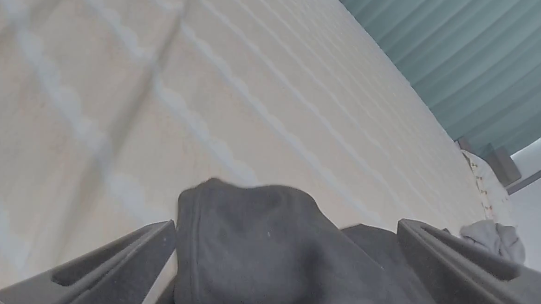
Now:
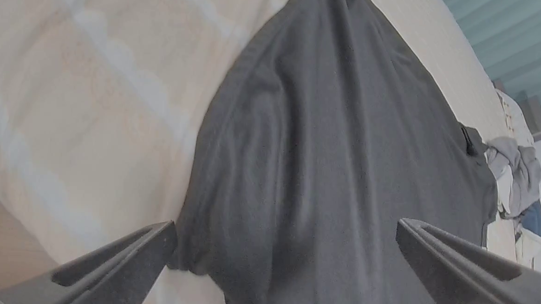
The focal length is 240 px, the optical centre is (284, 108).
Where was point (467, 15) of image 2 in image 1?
[425, 77]
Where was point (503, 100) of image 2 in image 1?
[470, 161]
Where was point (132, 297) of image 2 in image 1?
on the gripper
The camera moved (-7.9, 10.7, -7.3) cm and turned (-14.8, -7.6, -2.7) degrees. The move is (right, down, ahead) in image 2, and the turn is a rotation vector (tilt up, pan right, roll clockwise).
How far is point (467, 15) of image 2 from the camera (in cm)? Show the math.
In image 1: (425, 77)
Lens distortion: too large to triangulate
Estimated depth ~ 124.2 cm
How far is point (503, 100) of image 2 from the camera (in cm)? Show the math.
In image 1: (470, 161)
Lens distortion: too large to triangulate
Estimated depth ~ 108.2 cm
